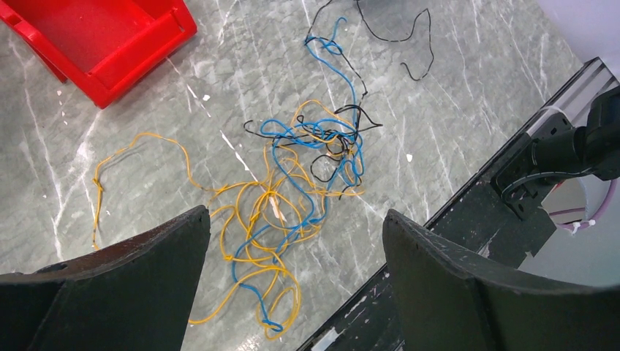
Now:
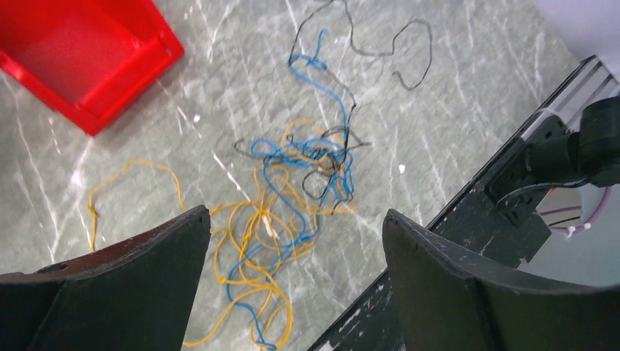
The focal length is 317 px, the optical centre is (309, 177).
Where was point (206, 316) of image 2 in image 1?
[210, 296]
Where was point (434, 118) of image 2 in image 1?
[441, 110]
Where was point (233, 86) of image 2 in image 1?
[243, 68]
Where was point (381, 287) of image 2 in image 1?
[387, 274]
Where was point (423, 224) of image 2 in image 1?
[430, 214]
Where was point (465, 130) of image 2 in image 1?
[471, 123]
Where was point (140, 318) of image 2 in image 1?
on the gripper
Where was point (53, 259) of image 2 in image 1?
[56, 232]
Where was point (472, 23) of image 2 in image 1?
[479, 20]
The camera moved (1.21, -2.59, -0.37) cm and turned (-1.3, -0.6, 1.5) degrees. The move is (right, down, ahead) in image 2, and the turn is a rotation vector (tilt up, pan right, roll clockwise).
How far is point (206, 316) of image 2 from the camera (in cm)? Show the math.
Match in image 1: (210, 296)
Lens distortion: small
Corrected for the turn = (210, 296) rotated by (1.3, 0.6, -1.5) degrees = (217, 290)
Shift in y = 290 - 316 = -26 px
Pixels from centre = 290 - 177 = 113 px
Depth = (focal length * move down - pixels from centre * move ahead) / shift = (317 * (-2.59) - 113 * (-0.37)) / (-26) = (-821.03 - (-41.81)) / (-26) = -779.22 / (-26) = 30.0 cm
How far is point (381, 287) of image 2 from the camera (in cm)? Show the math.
Match in image 1: (387, 274)
Lens distortion: small
Corrected for the turn = (387, 274) rotated by (1.3, 0.6, -1.5) degrees = (392, 264)
Shift in y = 264 - 287 = -23 px
Pixels from centre = 264 - 177 = 87 px
Depth = (focal length * move down - pixels from centre * move ahead) / shift = (317 * (-2.59) - 87 * (-0.37)) / (-23) = (-821.03 - (-32.19)) / (-23) = -788.84 / (-23) = 34.3 cm
